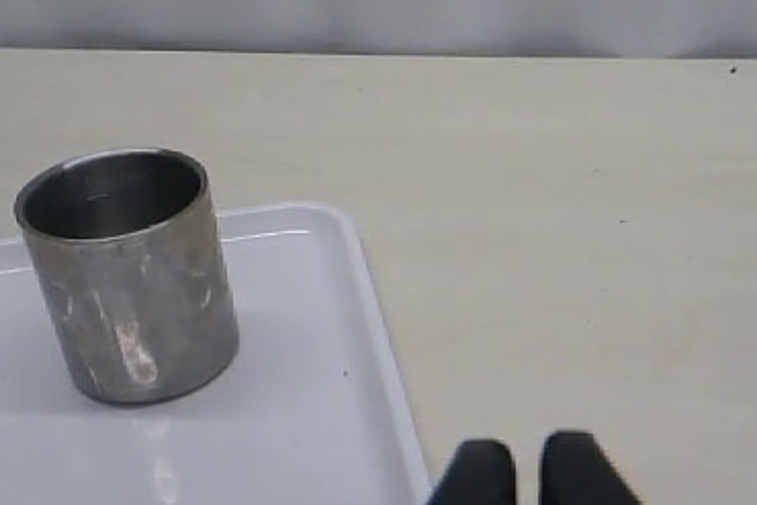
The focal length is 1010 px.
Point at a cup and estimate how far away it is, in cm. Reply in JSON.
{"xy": [113, 268], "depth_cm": 37.7}
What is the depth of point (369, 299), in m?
0.469
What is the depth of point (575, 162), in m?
0.585
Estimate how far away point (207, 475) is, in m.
0.387
